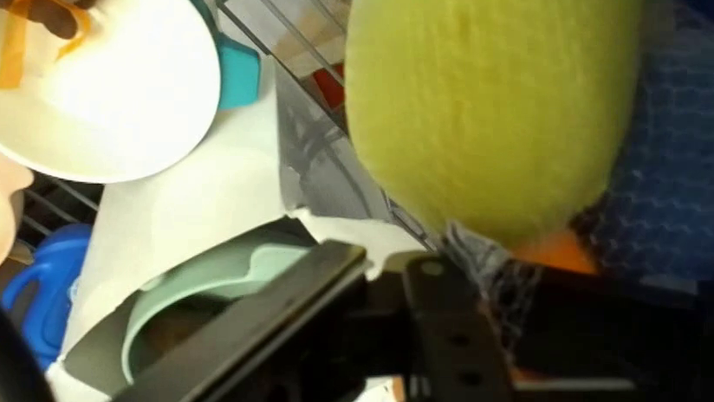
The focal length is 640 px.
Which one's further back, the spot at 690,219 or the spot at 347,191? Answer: spot at 347,191
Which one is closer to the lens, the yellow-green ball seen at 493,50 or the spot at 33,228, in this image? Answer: yellow-green ball seen at 493,50
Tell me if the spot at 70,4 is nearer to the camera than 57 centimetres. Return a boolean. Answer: True
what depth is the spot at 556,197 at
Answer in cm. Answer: 14.0
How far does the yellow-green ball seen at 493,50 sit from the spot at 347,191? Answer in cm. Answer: 20.8
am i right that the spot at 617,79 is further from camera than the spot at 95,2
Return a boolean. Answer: False
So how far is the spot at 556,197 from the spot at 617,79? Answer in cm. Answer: 2.8
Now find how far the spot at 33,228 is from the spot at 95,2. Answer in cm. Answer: 17.9
